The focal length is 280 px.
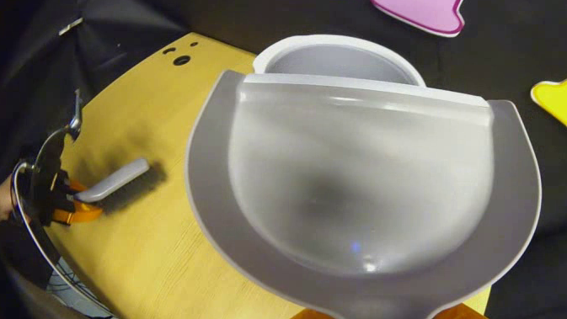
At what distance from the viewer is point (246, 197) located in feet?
0.553

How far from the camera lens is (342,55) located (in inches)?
14.22

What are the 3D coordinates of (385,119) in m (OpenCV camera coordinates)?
(0.067, -0.032, 0.170)

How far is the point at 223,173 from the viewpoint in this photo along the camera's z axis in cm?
17.0

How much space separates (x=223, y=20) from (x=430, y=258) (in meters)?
0.706

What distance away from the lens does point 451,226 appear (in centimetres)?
13.7

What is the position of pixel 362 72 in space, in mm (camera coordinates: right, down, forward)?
(105, -143, 358)

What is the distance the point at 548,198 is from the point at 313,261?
555 millimetres

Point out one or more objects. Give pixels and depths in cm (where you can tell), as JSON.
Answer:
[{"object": "desktop", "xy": [156, 258]}, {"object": "broom handle", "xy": [115, 181]}, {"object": "translucent grey plastic dustpan", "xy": [362, 191], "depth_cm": 15.9}]

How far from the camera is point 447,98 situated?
0.516 ft

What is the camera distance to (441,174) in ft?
0.493

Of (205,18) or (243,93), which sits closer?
(243,93)

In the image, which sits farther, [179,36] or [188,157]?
[179,36]

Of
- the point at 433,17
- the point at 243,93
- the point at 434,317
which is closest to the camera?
the point at 434,317

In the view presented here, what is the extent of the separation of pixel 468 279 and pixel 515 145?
0.356ft

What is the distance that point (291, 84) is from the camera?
0.182 metres

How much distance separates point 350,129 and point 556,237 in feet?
1.964

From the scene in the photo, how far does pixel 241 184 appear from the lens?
0.172 meters
